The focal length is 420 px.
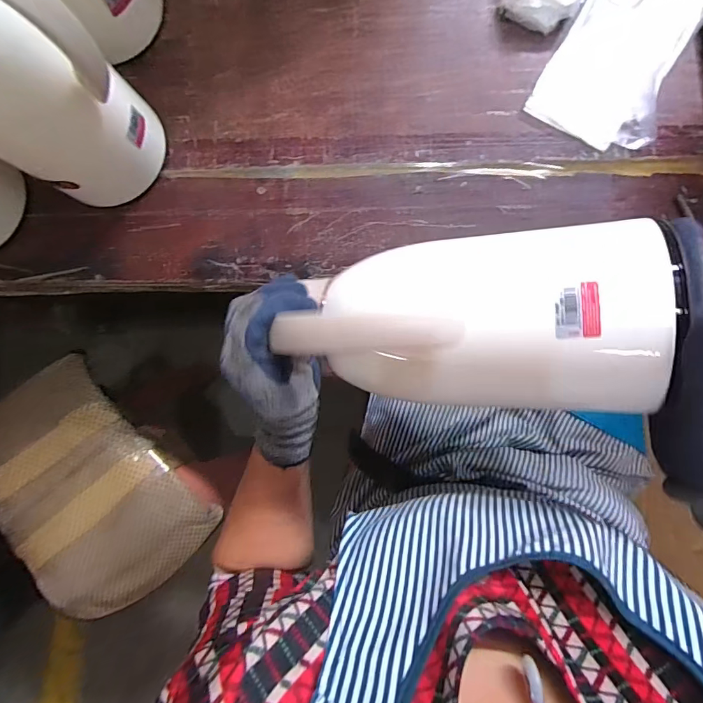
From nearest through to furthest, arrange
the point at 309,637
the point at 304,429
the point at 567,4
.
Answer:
the point at 309,637 → the point at 304,429 → the point at 567,4

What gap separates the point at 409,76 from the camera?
0.464 m

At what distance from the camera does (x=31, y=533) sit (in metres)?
0.672

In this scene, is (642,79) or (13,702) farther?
(13,702)

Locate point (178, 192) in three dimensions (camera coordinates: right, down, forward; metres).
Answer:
(-0.196, -0.181, 0.483)

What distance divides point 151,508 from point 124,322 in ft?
1.766

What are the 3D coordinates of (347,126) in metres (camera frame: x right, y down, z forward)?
(-0.004, -0.256, 0.473)

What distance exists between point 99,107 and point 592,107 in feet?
1.640

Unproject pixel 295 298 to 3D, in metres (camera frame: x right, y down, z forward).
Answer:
(-0.041, -0.039, 0.312)

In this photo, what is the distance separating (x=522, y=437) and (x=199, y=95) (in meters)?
0.546

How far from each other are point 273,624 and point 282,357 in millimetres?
164

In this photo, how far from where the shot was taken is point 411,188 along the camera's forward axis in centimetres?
46.5

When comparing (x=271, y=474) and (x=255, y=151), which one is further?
(x=255, y=151)

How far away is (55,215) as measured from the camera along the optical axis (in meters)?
0.479

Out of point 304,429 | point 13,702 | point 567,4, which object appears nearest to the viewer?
point 304,429

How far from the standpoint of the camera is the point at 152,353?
1.101 m

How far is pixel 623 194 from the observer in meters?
0.454

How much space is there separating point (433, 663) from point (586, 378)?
0.189 m

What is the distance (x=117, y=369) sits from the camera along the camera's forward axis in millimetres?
1033

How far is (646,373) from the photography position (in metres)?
0.252

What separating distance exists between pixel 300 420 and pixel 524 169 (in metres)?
0.365

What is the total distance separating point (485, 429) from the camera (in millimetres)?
514
